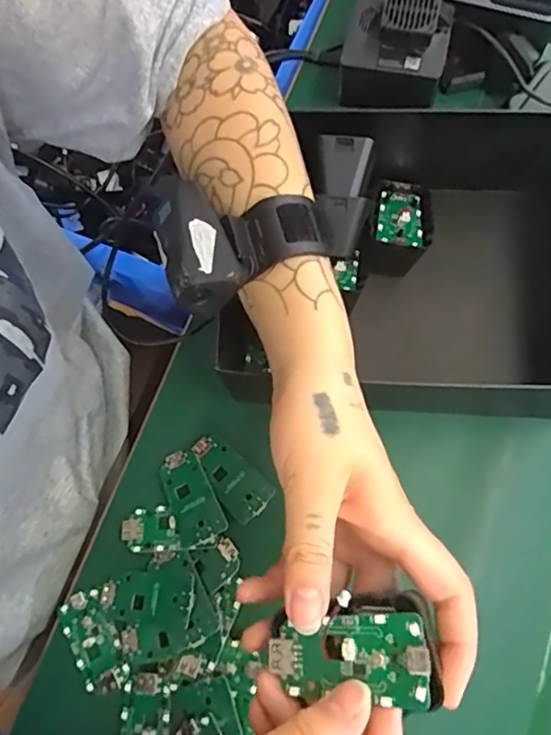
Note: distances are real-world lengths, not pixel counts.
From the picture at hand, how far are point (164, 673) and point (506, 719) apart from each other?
0.220 meters

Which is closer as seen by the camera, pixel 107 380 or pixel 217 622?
pixel 217 622

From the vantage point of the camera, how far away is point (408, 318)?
41.5 cm

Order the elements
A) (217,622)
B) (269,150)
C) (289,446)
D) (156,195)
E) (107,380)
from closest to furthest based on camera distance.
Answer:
(289,446), (269,150), (217,622), (107,380), (156,195)

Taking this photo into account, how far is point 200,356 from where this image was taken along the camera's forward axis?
16.10 inches

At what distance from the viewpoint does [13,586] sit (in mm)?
381

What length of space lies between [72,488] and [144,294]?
240 mm

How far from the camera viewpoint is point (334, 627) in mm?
226

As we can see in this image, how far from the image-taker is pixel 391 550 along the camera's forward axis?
0.240 metres

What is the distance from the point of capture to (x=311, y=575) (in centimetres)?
23.1

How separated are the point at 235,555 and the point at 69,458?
0.469 feet

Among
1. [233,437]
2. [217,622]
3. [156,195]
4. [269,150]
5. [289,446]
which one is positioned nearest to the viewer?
[289,446]

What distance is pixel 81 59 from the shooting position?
0.271m

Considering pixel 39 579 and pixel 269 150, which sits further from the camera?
pixel 39 579

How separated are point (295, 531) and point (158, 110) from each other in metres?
0.238

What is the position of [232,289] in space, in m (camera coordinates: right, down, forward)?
(-0.021, -0.037, 0.267)

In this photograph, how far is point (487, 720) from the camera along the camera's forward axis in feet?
1.186

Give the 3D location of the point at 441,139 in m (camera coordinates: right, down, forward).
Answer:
(0.115, -0.158, 0.388)

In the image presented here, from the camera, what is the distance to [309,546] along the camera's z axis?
231mm

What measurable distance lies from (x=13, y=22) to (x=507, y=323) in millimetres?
339

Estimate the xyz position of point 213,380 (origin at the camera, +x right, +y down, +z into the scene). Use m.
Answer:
(-0.045, 0.009, 0.405)

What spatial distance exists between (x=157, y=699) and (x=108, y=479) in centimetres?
17.2

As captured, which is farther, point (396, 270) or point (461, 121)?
point (396, 270)
